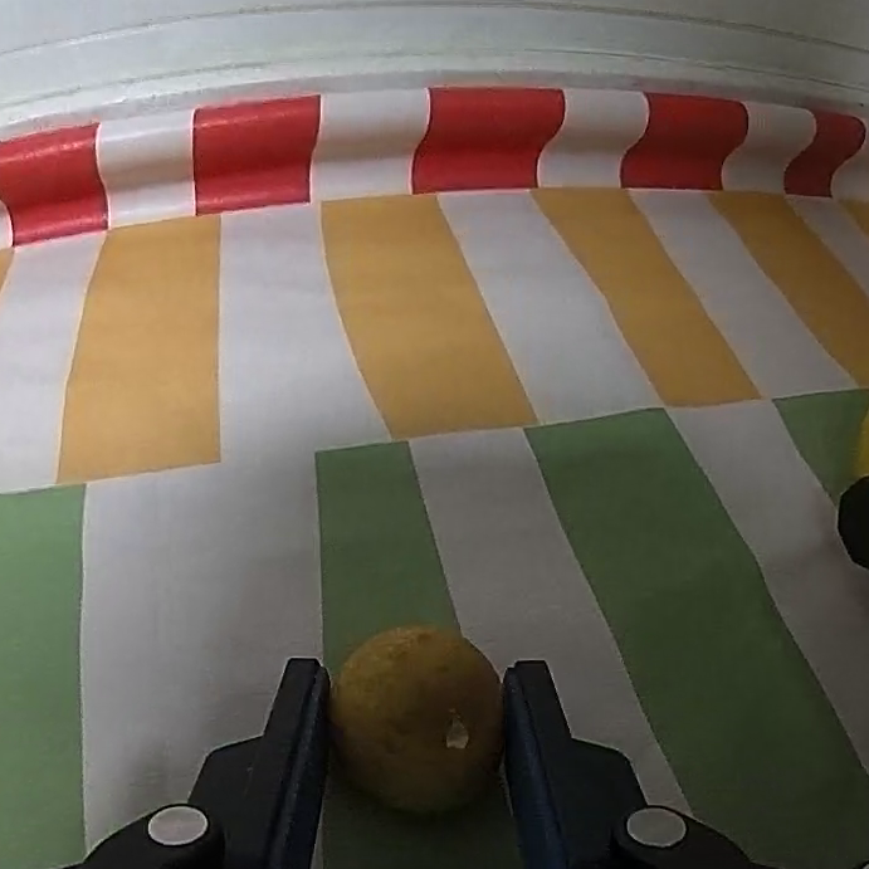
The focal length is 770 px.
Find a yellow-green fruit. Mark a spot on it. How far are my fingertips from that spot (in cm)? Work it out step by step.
Where the fingertips would meet: at (413, 688), depth ≈ 13.1 cm
Yellow-green fruit: at (413, 696), depth ≈ 10.5 cm
Forward = object depth - fingertip depth = 10.5 - 13.1 = -2.6 cm
Right of the fingertips ≈ 0.0 cm
Down from the fingertips ≈ -0.6 cm
Distance = sqrt(forward^2 + right^2 + down^2) = sqrt((-2.6)^2 + 0.0^2 + (-0.6)^2) = 2.7 cm
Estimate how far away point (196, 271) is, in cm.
21.2
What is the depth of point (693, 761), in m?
0.125
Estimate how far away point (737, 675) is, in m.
0.136
